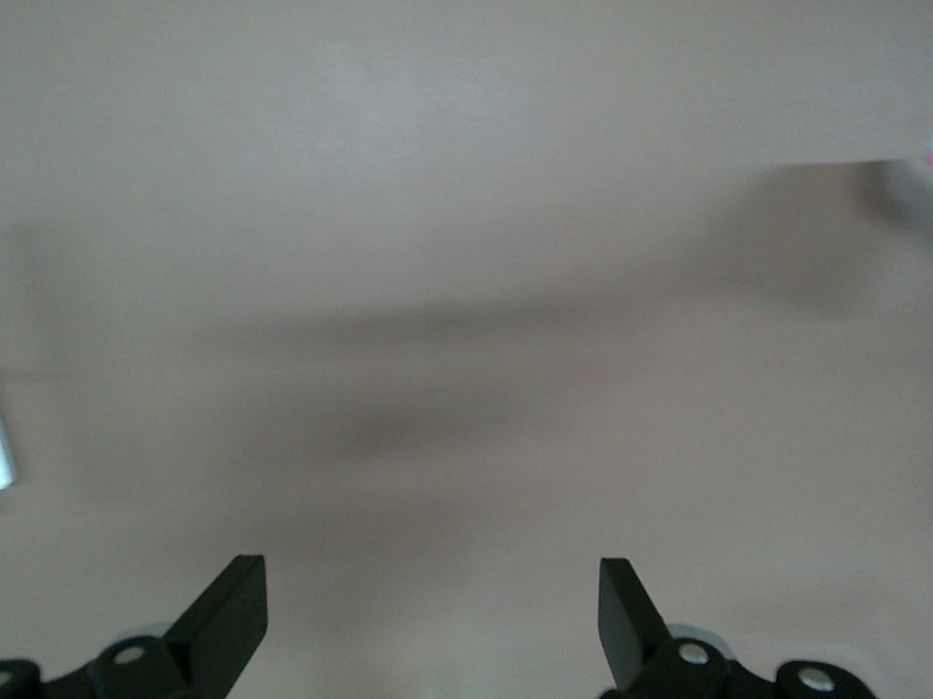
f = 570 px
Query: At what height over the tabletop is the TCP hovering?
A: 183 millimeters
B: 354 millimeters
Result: B
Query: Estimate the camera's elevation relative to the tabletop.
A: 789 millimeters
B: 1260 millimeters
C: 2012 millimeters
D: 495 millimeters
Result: D
